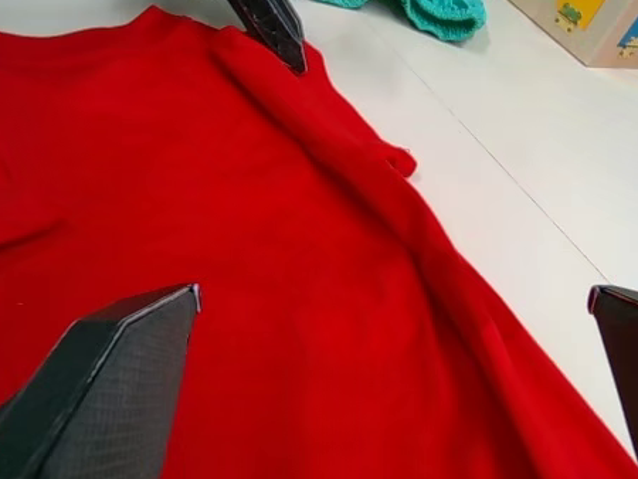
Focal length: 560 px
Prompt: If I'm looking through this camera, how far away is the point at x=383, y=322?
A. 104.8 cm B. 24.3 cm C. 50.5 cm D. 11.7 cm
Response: B. 24.3 cm

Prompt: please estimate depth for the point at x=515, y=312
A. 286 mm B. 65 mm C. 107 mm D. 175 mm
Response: A. 286 mm

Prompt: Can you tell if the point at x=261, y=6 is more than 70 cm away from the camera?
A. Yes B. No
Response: B. No

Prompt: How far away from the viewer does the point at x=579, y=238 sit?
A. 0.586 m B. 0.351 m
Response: B. 0.351 m

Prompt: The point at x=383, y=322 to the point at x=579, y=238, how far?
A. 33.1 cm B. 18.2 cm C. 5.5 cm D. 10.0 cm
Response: B. 18.2 cm

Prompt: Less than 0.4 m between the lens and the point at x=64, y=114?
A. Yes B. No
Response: A. Yes

